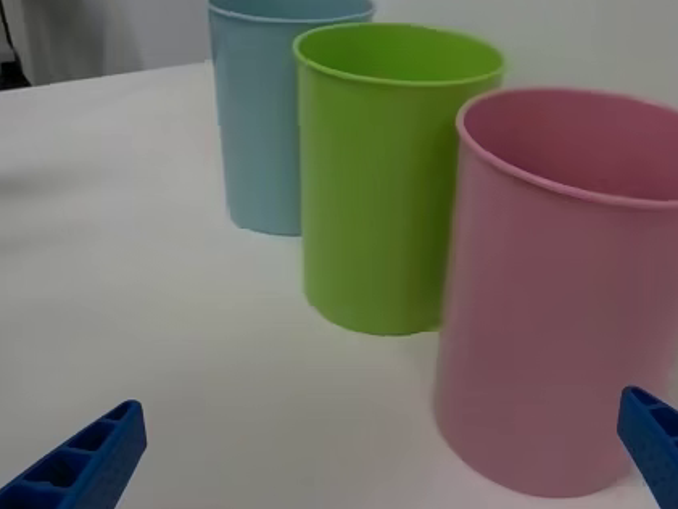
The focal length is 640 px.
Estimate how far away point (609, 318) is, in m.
0.323
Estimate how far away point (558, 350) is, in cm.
34.2
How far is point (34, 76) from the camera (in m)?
2.886
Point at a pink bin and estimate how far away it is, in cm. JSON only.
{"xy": [574, 252], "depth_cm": 30.8}
